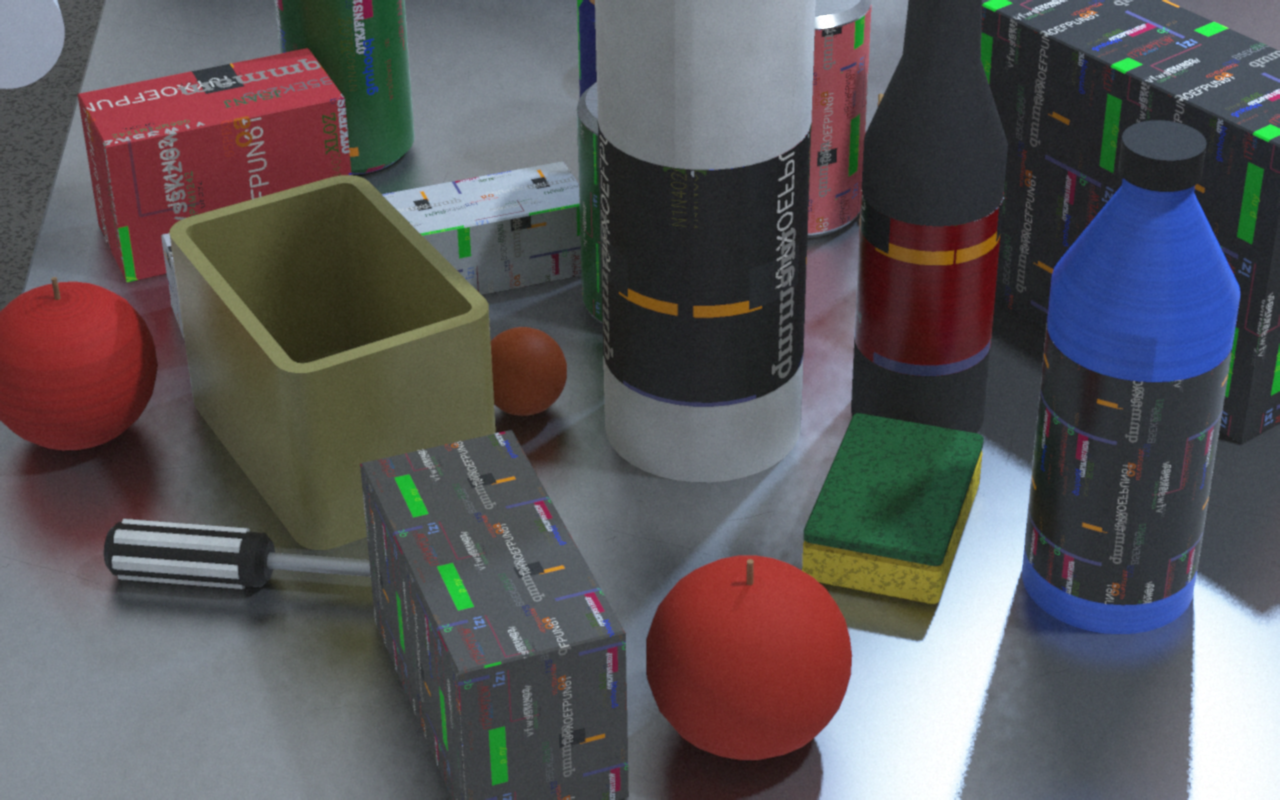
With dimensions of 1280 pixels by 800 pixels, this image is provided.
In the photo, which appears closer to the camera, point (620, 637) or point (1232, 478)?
point (620, 637)

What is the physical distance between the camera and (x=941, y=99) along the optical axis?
971 millimetres

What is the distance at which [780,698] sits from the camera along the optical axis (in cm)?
85.8

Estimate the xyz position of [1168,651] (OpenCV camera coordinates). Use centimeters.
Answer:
(20.9, 9.9, 94.7)

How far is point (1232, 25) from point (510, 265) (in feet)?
1.631

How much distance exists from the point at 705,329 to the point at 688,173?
0.074 metres

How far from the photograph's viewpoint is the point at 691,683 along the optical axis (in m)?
0.862

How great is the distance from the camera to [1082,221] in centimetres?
108.9

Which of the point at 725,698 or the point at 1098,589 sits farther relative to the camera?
the point at 1098,589

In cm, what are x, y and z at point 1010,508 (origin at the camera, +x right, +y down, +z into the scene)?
(15.8, 4.6, 102.4)

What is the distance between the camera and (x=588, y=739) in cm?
85.9

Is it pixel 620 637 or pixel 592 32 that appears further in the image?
pixel 592 32

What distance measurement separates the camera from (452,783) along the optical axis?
874mm

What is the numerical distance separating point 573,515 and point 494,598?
17.4cm

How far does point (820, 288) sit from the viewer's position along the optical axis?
1170 mm

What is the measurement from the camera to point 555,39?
1395 mm

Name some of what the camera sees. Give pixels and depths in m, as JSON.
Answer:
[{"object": "box", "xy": [206, 146], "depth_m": 1.159}, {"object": "screwdriver", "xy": [207, 555], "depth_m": 0.973}]

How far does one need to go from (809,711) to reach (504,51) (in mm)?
621
